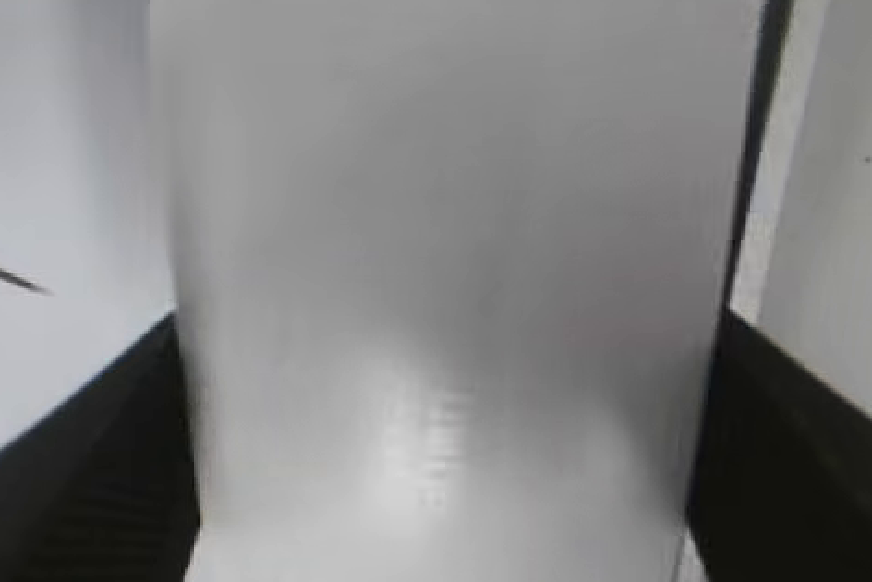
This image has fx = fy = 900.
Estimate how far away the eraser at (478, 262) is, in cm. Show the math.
Actual size ≈ 5.7 cm
Edge pixels: (174, 262), (725, 262)
Size in the image = 725 - 174 = 551 px
Depth = focal length · actual size / size in the image = 900 · 5.7 / 551 = 9.3 cm
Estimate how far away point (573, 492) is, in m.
0.100
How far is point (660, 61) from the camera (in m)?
0.088
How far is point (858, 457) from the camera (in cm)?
8.2
